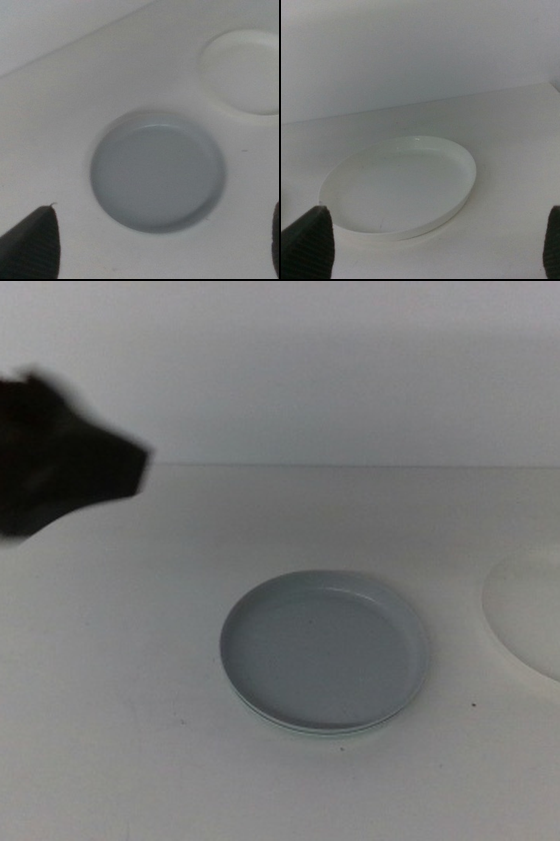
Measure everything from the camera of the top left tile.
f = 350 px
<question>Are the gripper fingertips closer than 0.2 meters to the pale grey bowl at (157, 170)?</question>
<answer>no</answer>
